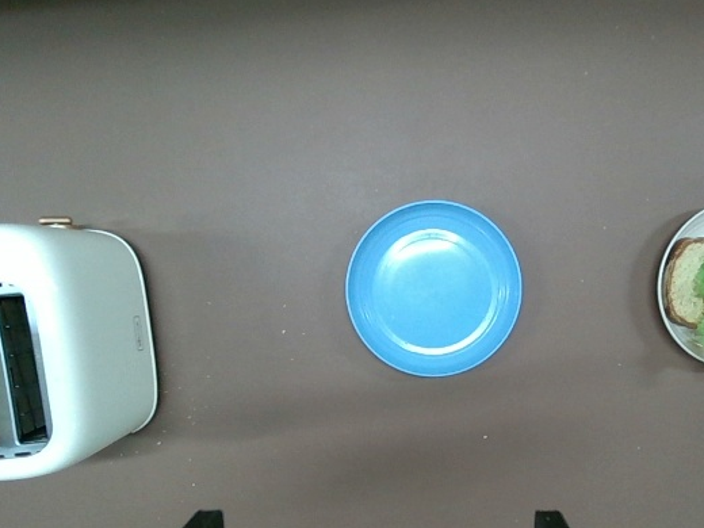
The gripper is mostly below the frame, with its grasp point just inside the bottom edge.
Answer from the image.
left-right and up-down from the tool axis to the toaster at pixel (65, 356)	11 in left, 0 in up
estimated depth of the toaster at pixel (65, 356)	18 in
